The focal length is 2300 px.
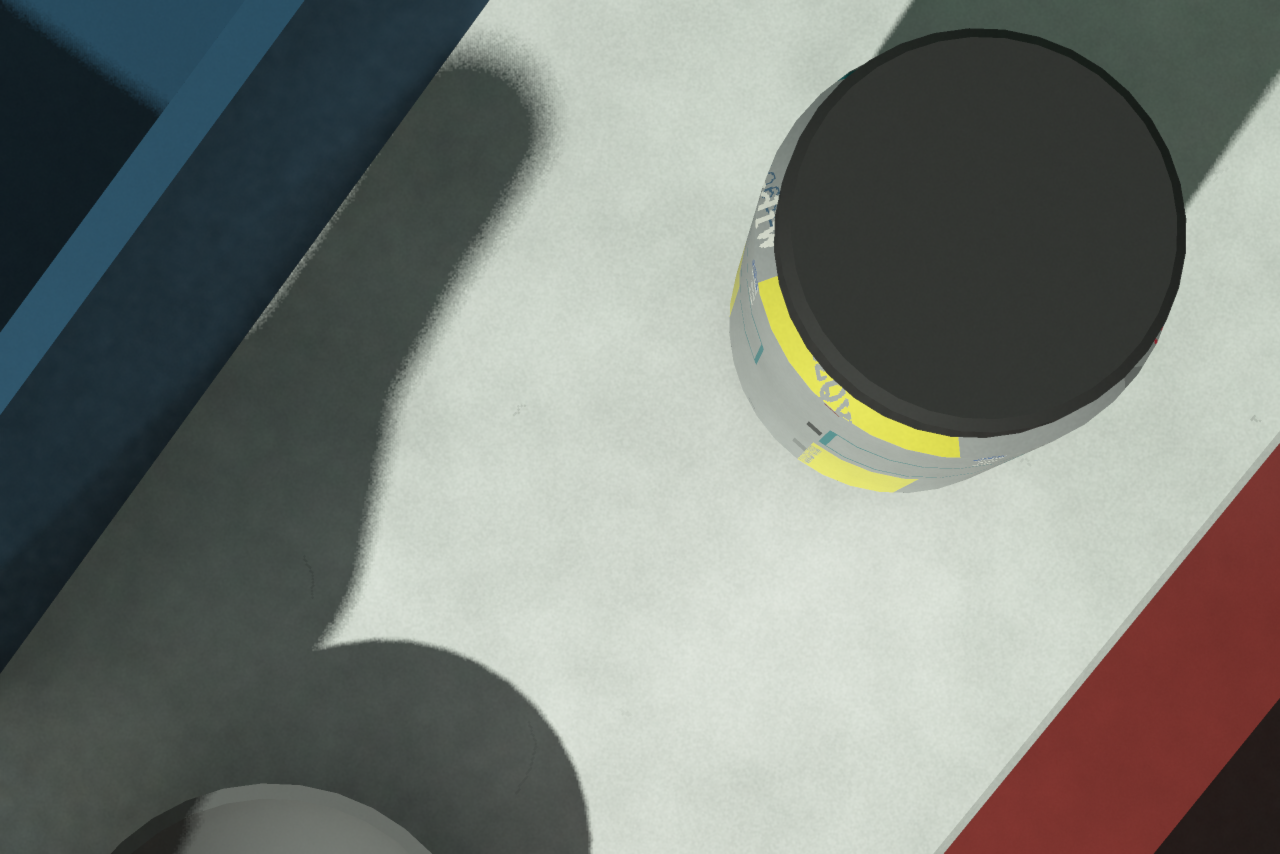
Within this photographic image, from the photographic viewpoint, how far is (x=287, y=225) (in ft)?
1.549

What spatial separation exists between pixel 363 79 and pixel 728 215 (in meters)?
0.092

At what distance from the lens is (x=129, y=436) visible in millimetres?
465

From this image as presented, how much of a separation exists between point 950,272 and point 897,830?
162mm

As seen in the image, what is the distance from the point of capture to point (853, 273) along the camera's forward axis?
37.5cm

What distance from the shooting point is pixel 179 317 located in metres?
0.442

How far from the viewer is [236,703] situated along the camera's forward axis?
1.621 ft

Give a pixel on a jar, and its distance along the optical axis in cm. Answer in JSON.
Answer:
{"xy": [955, 260], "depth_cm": 37.5}

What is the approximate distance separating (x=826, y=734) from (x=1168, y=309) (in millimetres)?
153

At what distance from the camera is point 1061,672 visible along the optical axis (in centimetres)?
49.5

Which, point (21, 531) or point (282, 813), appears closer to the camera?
point (21, 531)

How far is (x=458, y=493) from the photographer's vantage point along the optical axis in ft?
1.635

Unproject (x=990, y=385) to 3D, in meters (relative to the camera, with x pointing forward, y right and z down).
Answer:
(0.373, 0.057, -0.007)

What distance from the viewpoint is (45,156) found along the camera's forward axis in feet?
1.644

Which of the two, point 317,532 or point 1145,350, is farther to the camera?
point 317,532

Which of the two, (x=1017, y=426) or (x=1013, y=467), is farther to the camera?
(x=1013, y=467)

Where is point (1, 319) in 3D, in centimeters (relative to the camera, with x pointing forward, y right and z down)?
(49.8, -13.8, -2.3)

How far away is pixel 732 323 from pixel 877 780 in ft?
0.339
